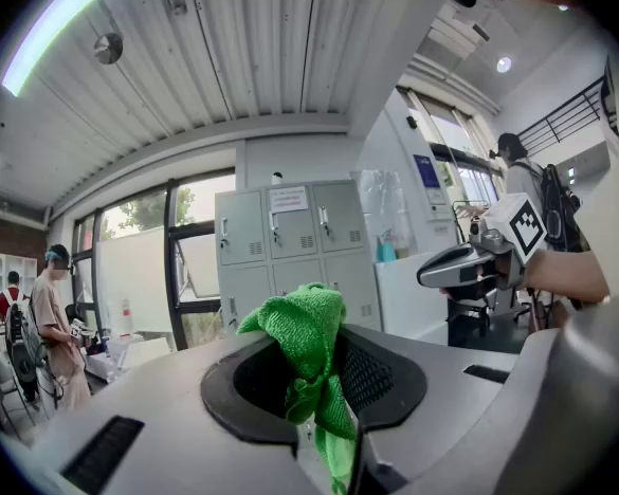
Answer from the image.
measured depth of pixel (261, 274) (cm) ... 86.4
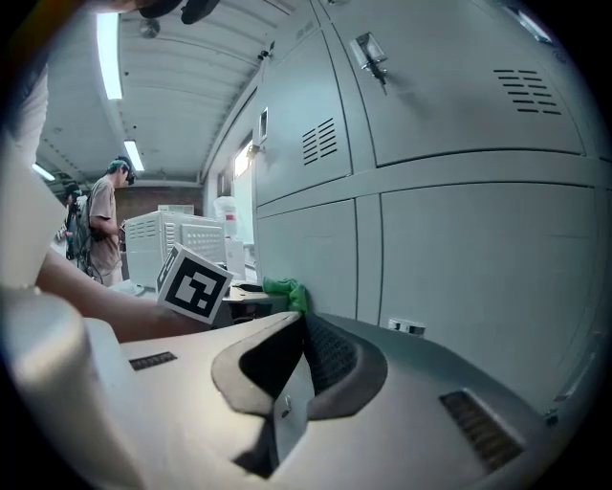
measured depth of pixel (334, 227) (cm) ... 19.8
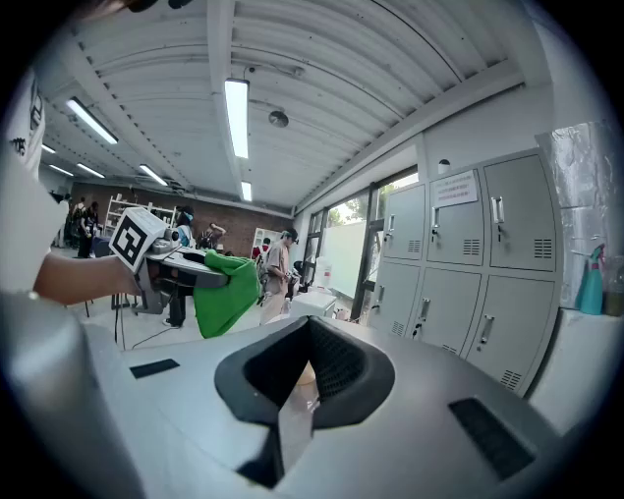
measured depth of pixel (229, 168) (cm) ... 282.0
